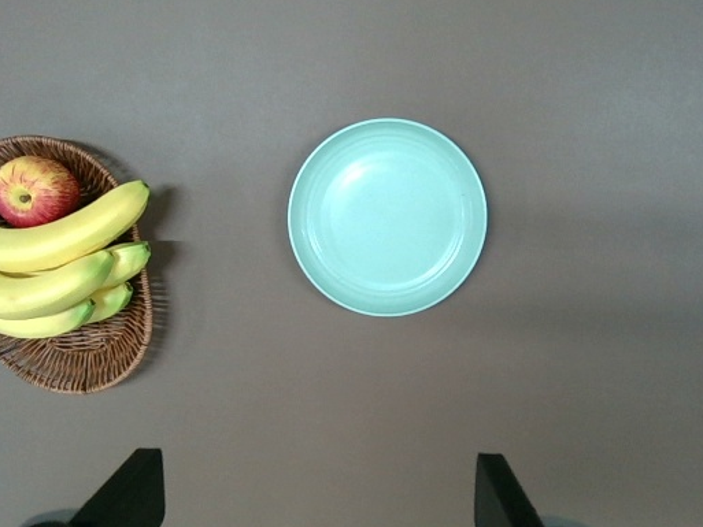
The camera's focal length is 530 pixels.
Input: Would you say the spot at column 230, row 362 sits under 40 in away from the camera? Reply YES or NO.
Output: YES
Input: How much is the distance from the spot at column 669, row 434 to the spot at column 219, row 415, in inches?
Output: 20.2 in
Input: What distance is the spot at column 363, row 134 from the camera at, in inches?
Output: 21.0 in
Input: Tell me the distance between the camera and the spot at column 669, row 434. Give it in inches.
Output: 22.9 in
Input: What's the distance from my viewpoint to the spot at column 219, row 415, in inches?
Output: 24.3 in
